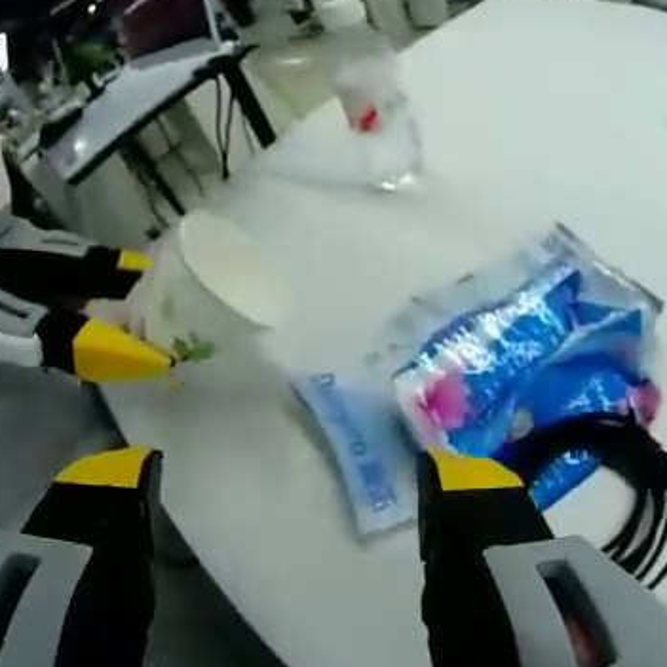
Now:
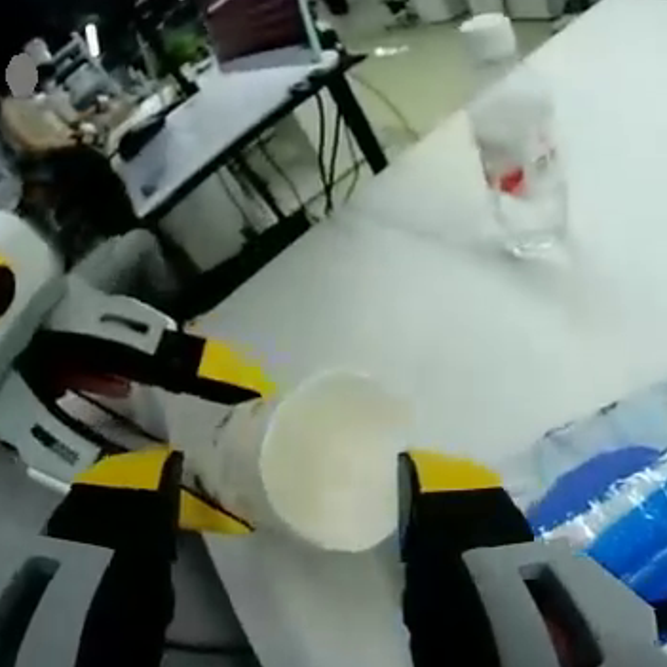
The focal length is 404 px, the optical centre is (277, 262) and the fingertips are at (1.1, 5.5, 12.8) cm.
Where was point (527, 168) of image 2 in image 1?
[378, 104]
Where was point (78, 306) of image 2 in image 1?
[23, 235]
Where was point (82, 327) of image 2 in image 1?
[27, 246]
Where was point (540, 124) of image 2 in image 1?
[389, 73]
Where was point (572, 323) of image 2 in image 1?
[431, 228]
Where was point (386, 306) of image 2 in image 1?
[271, 237]
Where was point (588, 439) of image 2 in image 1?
[452, 303]
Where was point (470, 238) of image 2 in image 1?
[343, 182]
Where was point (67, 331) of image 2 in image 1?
[15, 248]
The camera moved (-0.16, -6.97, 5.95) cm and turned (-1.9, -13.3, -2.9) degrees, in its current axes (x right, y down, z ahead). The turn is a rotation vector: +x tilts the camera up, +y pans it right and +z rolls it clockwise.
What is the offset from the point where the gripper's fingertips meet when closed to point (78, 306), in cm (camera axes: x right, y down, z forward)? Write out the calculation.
In image 1: (23, 235)
Lens distortion: too large to triangulate
Depth by eye ~ 18.3 cm
Right of the camera ~ -9.9 cm
Down from the camera ~ 2.2 cm
Offset = (right, down, depth) - fingertips = (-9.9, 2.2, 18.3) - (1.1, 5.5, 12.8) = (-11.0, -3.3, 5.5) cm
Between the fingers? no
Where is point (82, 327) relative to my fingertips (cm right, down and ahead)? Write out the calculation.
In image 1: (27, 246)
Lens distortion: too large to triangulate
Depth by eye ~ 17.7 cm
Right of the camera ~ -9.4 cm
Down from the camera ~ 3.1 cm
Offset = (right, down, depth) - fingertips = (-9.4, 3.1, 17.7) - (1.1, 5.5, 12.8) = (-10.5, -2.4, 4.9) cm
Between the fingers? no
